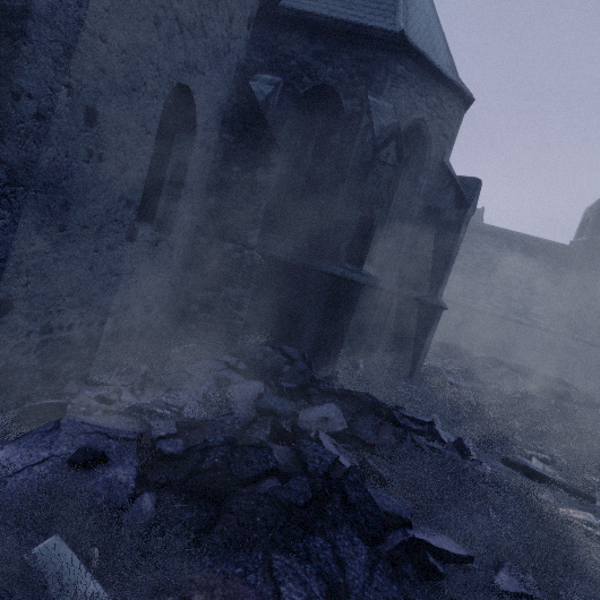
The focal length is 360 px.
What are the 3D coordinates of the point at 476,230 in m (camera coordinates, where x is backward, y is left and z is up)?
(-26.98, -12.63, 5.02)

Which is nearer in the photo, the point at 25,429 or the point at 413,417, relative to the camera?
the point at 25,429

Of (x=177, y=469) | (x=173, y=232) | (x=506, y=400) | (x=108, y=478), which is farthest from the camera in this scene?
(x=506, y=400)

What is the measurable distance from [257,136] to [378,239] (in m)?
4.68

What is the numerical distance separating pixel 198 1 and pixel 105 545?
18.7ft

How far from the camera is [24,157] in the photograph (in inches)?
112

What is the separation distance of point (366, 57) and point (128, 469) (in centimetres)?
919

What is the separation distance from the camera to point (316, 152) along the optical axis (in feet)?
28.7

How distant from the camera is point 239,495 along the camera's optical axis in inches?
105

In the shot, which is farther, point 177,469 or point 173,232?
point 173,232

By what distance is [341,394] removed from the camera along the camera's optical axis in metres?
5.06

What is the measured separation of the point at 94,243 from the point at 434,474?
4.82 m

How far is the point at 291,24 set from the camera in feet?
27.0

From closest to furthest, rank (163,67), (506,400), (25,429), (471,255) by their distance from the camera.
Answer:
(25,429)
(163,67)
(506,400)
(471,255)

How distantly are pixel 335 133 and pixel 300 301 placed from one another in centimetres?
404

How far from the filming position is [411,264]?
9.73 m

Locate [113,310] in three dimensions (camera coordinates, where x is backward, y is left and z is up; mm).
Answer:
(-4661, 2473, -144)

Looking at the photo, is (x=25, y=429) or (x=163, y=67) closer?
(x=25, y=429)

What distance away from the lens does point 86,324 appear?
4205 millimetres

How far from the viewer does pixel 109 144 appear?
146 inches

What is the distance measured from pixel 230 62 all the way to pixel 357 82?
371 cm

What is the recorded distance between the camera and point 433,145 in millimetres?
9243

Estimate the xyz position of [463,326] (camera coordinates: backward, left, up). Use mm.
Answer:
(-21929, -9580, -1583)
